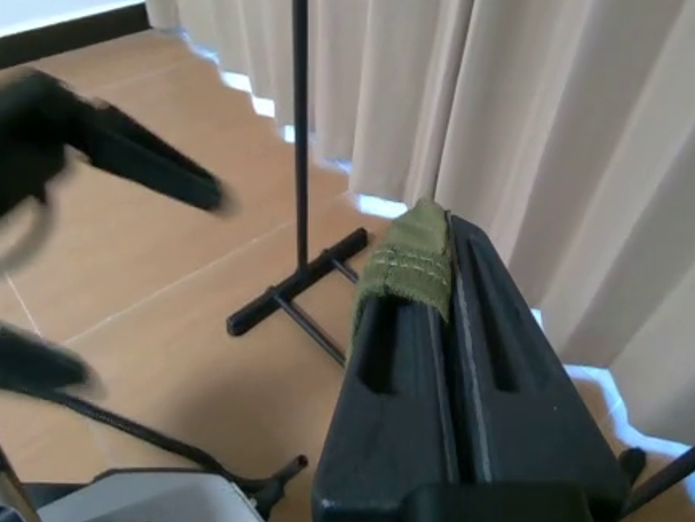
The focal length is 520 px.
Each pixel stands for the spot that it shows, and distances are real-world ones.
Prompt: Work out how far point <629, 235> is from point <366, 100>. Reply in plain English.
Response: Approximately 53.1 cm.

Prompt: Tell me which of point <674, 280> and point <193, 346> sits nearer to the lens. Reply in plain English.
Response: Should be point <674, 280>.

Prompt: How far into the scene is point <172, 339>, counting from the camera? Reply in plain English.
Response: Close to 112.7 cm.

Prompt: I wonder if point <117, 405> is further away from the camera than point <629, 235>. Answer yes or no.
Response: Yes

